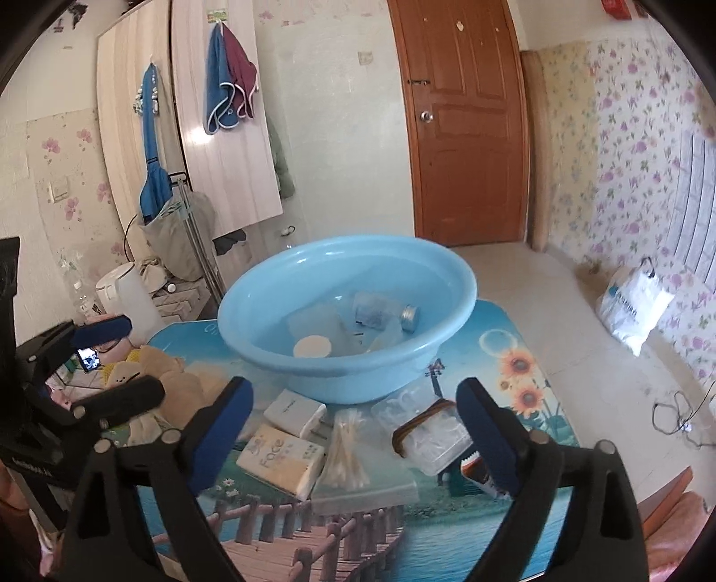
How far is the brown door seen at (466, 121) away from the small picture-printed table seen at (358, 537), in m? 1.863 meters
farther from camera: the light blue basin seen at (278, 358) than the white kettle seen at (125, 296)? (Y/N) N
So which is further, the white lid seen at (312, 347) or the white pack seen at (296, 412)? the white lid
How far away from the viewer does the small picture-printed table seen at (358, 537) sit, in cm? 14.1 centimeters
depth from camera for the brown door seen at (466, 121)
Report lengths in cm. 131.8 centimeters
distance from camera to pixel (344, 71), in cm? 112.9 centimeters
